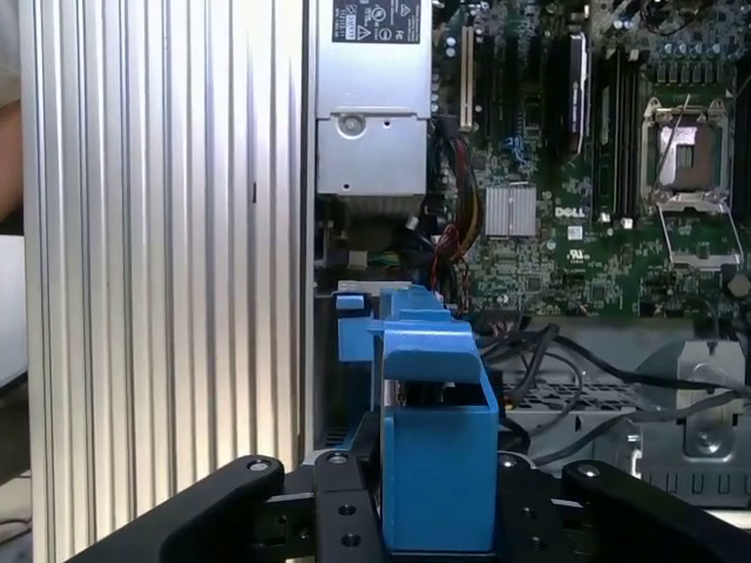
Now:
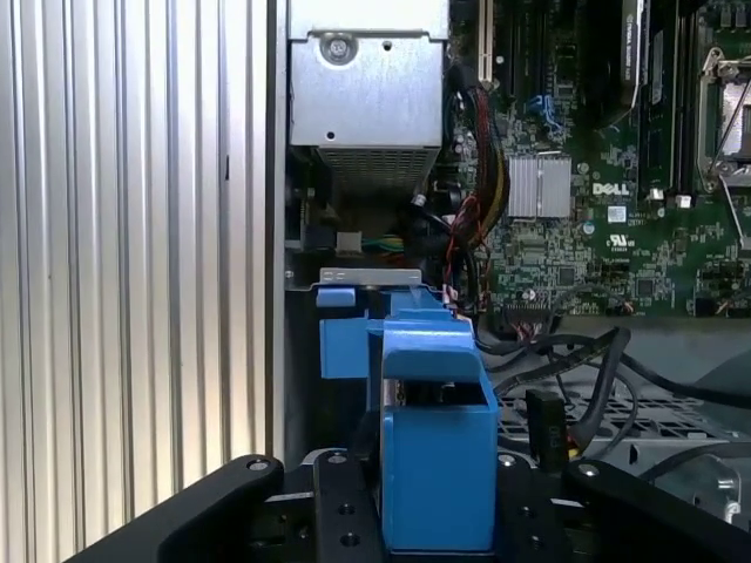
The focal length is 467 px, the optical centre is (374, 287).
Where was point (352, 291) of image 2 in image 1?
[361, 297]
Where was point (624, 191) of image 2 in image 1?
[581, 214]
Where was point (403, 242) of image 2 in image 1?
[399, 257]
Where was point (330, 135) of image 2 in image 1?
[346, 186]
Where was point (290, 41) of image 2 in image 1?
[317, 119]
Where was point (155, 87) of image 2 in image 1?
[194, 128]
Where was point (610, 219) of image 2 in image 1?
[570, 237]
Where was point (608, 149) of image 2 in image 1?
[568, 180]
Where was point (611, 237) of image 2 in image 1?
[570, 251]
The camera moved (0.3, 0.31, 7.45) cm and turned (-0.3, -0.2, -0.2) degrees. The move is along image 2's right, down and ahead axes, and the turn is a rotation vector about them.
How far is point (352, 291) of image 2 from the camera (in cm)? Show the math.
Match in image 1: (361, 297)
Lens distortion: small
With the camera's turn undone = (361, 297) rotated by (0.3, 0.2, 0.2) degrees = (363, 295)
Disparity in x = 363 - 352 = 11 px
Pixels from centre = 363 - 374 = -11 px
Depth = (focal length · move right - pixels from centre · move ahead) / disparity = (467 · 0.3 - (-11) · 7.45) / 11 = (140.1 - (-81.95)) / 11 = 222.05 / 11 = 20.2 cm
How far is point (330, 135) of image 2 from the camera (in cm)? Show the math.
Match in image 1: (346, 186)
Lens distortion: small
With the camera's turn undone = (346, 186) rotated by (0.3, 0.2, 0.2) degrees = (348, 183)
Disparity in y = 183 - 135 = 48 px
Pixels from centre = 183 - 287 = -104 px
Depth = (focal length · move down - pixels from centre · move ahead) / disparity = (467 · 0.31 - (-104) · 7.45) / 48 = (144.77 - (-774.8)) / 48 = 919.57 / 48 = 19.2 cm
